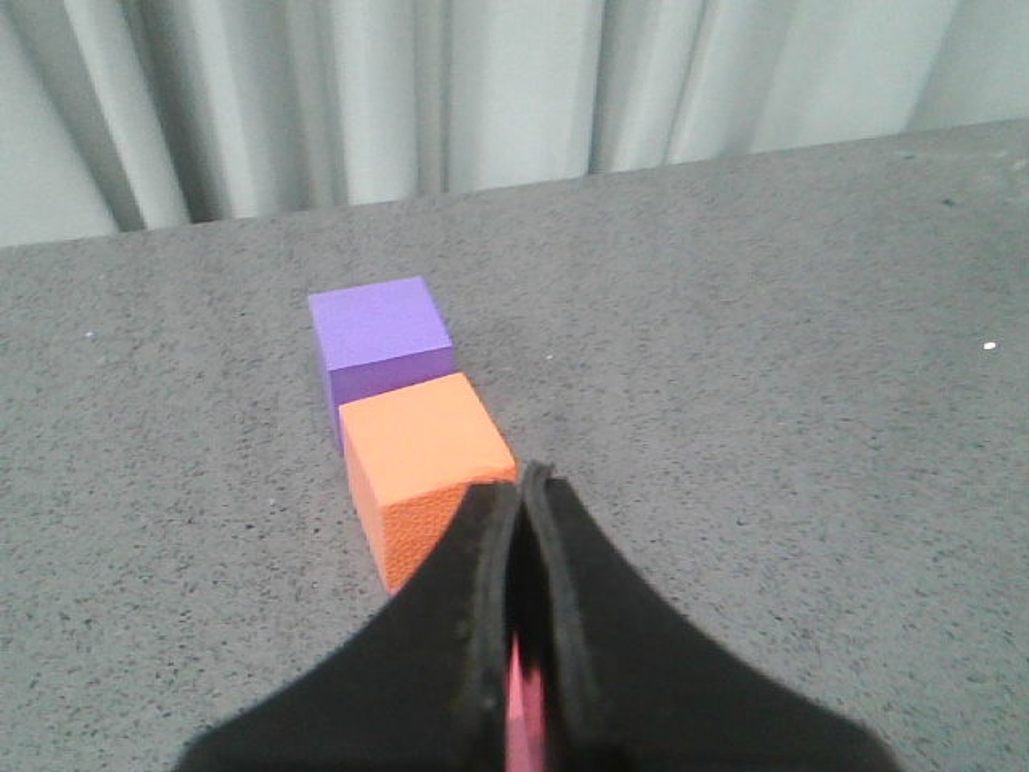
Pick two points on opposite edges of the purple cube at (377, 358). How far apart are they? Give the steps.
True size ≈ 6.2 cm
Endpoints: (322, 370), (451, 344)
Apparent size = √((451 - 322)² + (370 - 344)²) = 132 px
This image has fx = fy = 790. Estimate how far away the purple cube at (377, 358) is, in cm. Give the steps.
Depth = focal length · true size / apparent size = 790 · 6.2 / 132 = 37.1 cm
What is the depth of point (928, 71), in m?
0.693
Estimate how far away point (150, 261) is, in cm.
52.4
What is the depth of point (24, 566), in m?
0.350
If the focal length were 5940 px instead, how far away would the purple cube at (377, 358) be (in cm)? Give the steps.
Depth = focal length · true size / apparent size = 5940 · 6.2 / 132 = 279.0 cm
